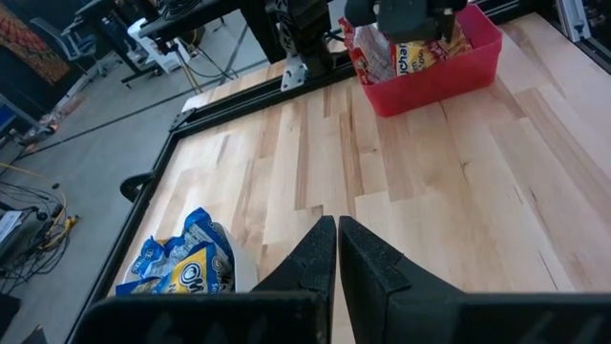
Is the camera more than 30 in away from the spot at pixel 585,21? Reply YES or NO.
NO
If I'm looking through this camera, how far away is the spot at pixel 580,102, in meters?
0.35 m
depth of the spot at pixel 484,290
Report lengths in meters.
0.27 m
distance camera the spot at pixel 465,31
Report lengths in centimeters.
47 cm
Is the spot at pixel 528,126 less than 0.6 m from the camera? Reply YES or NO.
YES
